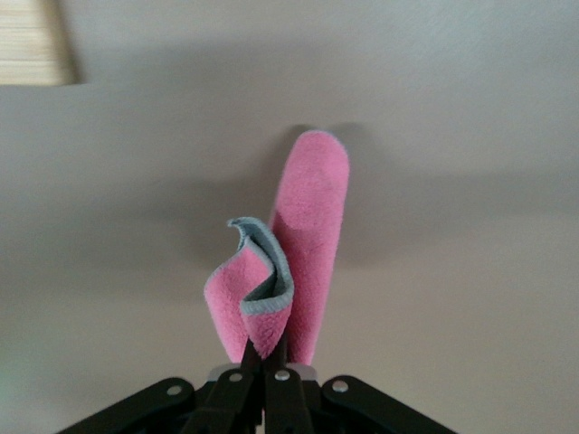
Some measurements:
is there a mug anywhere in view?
No, there's no mug in view.
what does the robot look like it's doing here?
picking up or holding a cloth
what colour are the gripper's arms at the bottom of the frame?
They're black.
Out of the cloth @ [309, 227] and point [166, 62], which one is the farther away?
point [166, 62]
